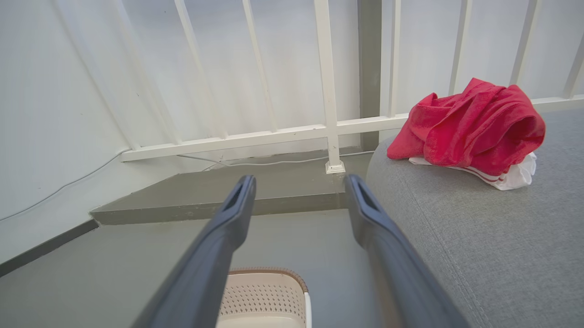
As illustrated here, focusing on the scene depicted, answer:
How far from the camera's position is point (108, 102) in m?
0.805

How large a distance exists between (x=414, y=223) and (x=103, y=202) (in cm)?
115.0

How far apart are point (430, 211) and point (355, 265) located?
362 mm

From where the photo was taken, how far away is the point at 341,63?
3.036 feet

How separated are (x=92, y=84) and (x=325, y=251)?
3.237 ft

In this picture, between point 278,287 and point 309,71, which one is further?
point 309,71

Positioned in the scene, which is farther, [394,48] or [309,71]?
[309,71]

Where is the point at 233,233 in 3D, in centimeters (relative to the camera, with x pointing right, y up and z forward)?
(-2.2, -2.7, 8.5)

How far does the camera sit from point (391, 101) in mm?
730

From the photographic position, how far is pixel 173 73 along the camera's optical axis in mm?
960

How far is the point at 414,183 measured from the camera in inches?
13.85

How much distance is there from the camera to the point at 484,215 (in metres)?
0.255

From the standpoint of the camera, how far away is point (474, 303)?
0.666ft

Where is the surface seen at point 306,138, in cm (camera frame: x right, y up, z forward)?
(5.6, 9.0, 80.5)

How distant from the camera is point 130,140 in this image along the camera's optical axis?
2.893 feet

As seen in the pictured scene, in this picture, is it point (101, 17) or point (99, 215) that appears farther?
point (99, 215)

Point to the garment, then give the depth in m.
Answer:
[469,125], 0.267 m

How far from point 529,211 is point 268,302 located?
1.614ft

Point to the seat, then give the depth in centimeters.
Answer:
(492, 242), 22.9 centimeters
